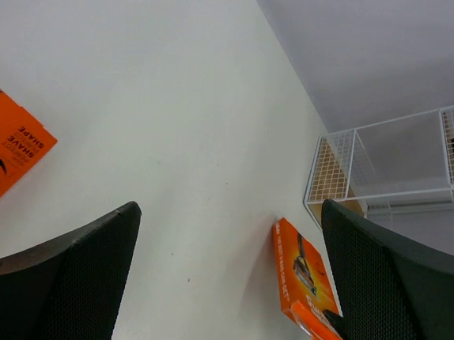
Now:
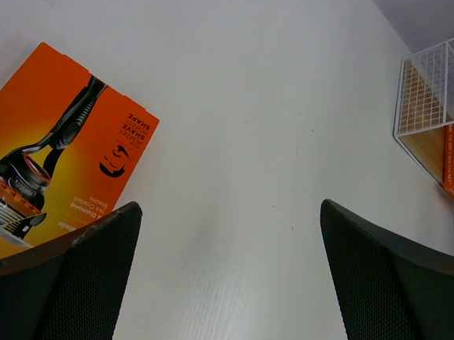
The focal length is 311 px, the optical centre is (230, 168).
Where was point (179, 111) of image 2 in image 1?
[87, 137]
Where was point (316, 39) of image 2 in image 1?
[245, 100]
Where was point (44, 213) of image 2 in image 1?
out of view
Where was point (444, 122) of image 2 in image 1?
[346, 197]
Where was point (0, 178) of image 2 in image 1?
out of view
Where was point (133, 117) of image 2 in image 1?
[25, 131]
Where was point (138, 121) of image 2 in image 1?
[30, 136]
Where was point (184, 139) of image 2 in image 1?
[85, 167]
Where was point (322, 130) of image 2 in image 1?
[236, 185]
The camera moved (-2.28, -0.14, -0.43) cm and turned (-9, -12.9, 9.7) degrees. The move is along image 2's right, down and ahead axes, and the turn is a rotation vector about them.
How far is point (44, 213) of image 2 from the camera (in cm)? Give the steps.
Match in image 1: out of view, so can't triangulate
Estimated depth: about 20.2 cm
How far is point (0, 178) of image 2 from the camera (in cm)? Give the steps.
Match in image 1: out of view, so can't triangulate
Estimated depth: about 19.1 cm
